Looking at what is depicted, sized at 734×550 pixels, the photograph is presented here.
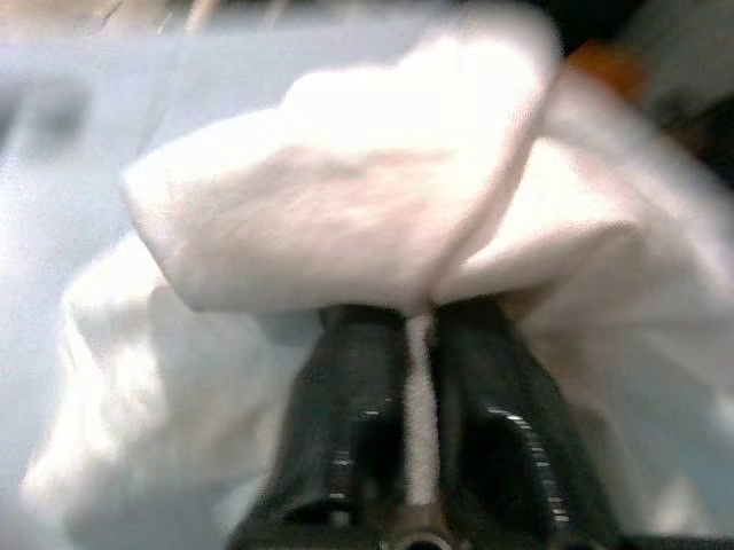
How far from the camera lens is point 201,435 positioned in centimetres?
9.3

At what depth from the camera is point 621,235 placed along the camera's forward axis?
7.2cm

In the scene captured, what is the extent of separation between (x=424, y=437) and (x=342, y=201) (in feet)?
0.118

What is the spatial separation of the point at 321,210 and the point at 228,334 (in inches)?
1.68

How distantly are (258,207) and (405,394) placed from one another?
0.035 meters

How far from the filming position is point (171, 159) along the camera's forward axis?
7.5cm

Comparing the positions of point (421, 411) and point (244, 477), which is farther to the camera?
point (244, 477)

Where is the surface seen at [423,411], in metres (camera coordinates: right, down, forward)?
(0.008, 0.020, 0.066)

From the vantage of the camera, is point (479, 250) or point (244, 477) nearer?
point (479, 250)

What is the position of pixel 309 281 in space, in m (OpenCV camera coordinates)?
(-0.009, 0.002, 0.070)

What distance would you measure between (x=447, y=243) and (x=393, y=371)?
20 mm

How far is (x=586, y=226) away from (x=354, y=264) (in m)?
0.035

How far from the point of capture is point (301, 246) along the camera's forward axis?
69 millimetres

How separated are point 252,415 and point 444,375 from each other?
1.85 inches

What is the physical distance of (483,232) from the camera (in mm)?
69

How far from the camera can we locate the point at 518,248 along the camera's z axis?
0.068m

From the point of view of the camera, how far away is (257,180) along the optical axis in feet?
0.232

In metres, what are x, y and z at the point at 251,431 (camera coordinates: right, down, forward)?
(-0.023, 0.033, 0.094)

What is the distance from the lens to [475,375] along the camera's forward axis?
0.204ft

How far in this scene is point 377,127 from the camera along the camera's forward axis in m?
0.076

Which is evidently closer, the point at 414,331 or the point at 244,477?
the point at 414,331
